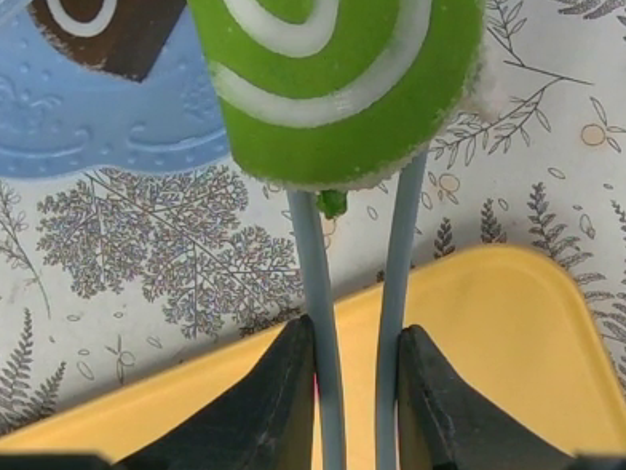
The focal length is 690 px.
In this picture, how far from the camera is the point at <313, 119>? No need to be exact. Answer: ~11 centimeters
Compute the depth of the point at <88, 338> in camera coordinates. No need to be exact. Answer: ~31 centimeters
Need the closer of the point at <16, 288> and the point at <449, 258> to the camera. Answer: The point at <449, 258>
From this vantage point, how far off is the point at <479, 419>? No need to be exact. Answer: ~9 centimeters
